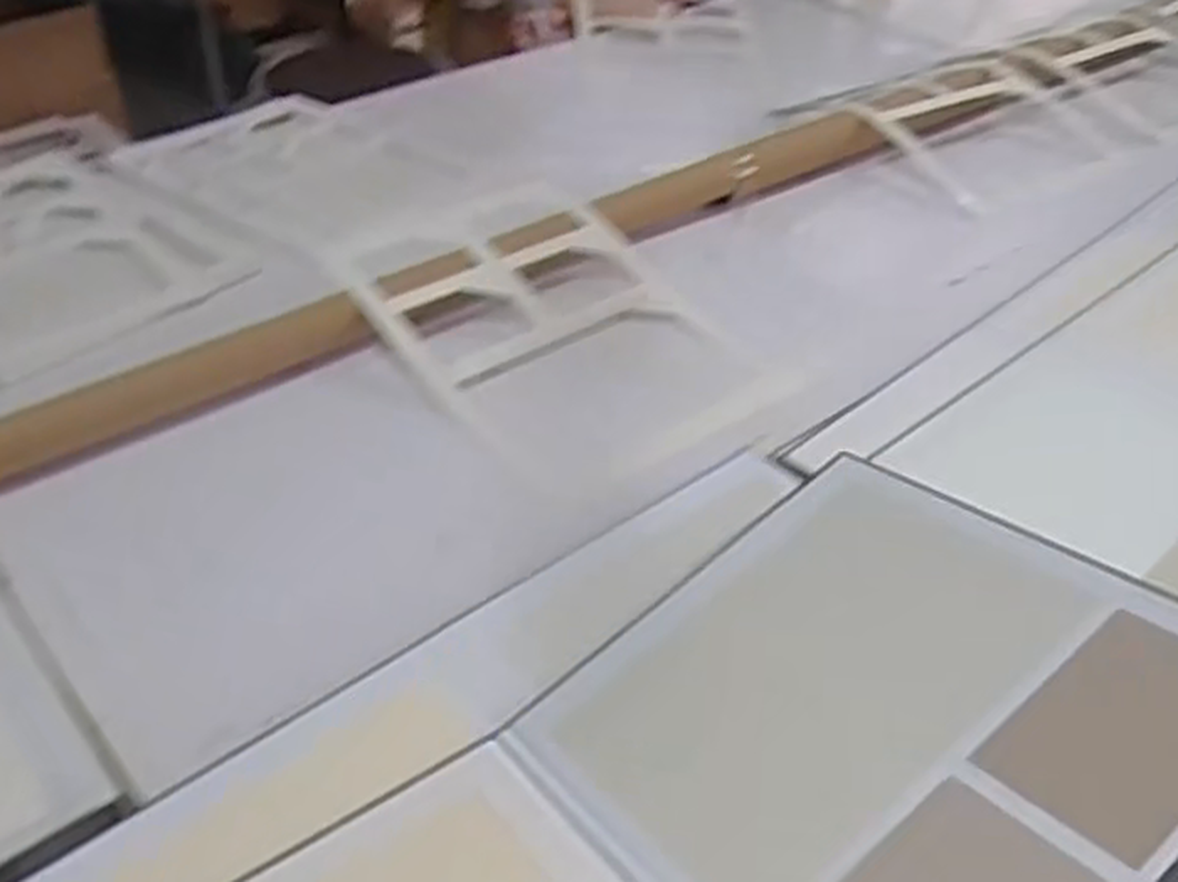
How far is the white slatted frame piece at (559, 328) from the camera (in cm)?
95.4
